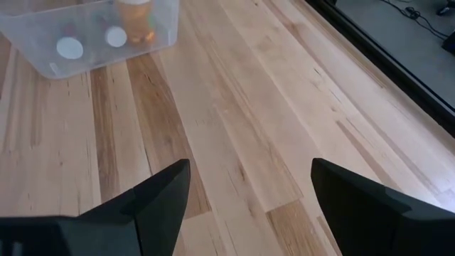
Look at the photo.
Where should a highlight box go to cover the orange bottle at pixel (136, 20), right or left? Left
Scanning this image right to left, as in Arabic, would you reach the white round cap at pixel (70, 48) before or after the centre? After
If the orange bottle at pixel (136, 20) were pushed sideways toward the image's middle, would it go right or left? Right
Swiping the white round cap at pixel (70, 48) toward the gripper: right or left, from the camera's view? Right
